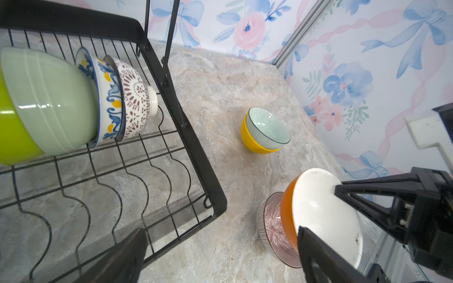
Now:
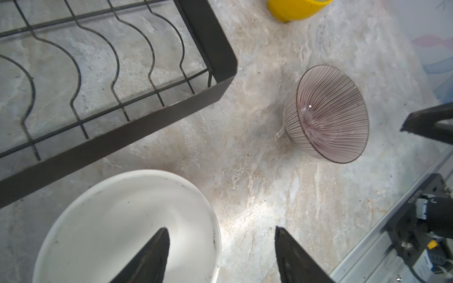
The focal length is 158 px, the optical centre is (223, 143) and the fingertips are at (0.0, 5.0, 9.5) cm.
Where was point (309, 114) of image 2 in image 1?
[274, 221]
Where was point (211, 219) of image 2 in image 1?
out of view
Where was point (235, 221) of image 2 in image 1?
out of view
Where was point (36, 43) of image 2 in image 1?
[91, 180]
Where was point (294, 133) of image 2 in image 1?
[262, 239]
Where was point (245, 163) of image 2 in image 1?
[230, 267]
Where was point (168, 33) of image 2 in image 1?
[179, 165]
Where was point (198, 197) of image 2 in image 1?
out of view
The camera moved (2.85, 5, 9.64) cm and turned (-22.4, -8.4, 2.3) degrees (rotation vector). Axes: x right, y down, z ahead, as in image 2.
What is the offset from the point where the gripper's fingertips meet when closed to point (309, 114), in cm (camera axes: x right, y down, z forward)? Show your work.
Match in image 1: (274, 221)
Lens distortion: small, but non-square pixels can throw off triangulation
Depth by eye ≈ 23.5 cm
Right of the camera = (x − centre x) × depth ÷ focal length = (309 − 223) × 23.5 ÷ 158 = 12.8 cm
Down from the camera = (y − centre y) × depth ÷ focal length = (114 − 143) × 23.5 ÷ 158 = -4.3 cm
Offset = (right, down, depth) − fingertips = (12.8, -4.3, 23.5) − (0.0, 5.0, 9.5) = (12.8, -9.3, 14.0) cm
Would the fingertips close on that exact spot? no
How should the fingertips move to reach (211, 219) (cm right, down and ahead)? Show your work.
Match in image 1: out of view, so can't triangulate
Depth by eye ≈ 13.2 cm
Right of the camera ≈ -1.0 cm
Down from the camera ≈ 5.9 cm
Offset = (right, down, depth) − fingertips = (-1.0, 5.9, 13.2) − (0.0, 5.0, 9.5) = (-1.0, 0.9, 3.7) cm
Would the fingertips close on that exact spot? no
